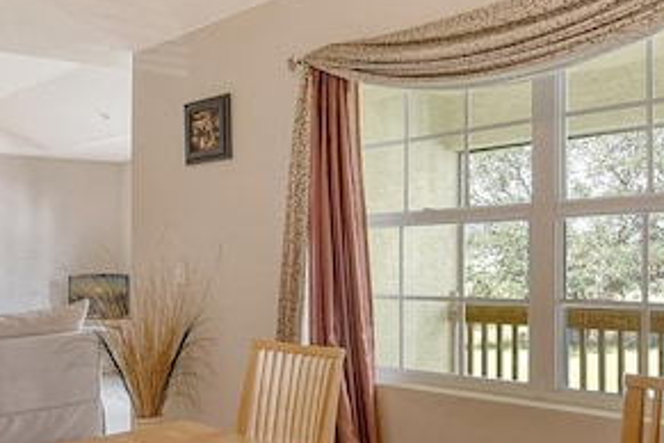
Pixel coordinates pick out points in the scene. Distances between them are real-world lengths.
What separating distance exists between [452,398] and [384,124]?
3.76 ft

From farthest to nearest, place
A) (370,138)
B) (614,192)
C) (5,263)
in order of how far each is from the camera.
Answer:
1. (5,263)
2. (370,138)
3. (614,192)

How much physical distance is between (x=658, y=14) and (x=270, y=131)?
1767mm

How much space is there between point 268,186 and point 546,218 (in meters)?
1.32

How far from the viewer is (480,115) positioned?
306 centimetres

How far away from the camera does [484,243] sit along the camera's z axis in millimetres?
3025

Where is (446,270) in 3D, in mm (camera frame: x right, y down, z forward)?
(435, 192, 3153)

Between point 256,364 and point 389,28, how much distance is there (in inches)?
57.2

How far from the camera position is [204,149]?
13.0 feet

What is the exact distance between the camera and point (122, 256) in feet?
28.3

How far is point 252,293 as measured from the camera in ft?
12.1

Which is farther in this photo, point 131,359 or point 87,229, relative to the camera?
point 87,229

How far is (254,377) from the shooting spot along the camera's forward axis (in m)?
2.33

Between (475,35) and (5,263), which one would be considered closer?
(475,35)

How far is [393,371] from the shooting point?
323 cm

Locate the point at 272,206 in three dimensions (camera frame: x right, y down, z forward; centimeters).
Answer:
(-27, -6, 360)

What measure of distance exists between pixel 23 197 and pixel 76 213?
564 millimetres

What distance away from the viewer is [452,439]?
2.89 meters

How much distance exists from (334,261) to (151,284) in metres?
1.46

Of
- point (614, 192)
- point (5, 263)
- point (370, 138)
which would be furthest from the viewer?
point (5, 263)

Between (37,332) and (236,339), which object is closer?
(236,339)

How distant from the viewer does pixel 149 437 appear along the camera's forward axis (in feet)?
6.94

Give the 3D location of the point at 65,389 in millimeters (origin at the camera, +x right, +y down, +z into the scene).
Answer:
(-1609, 1010, 4779)
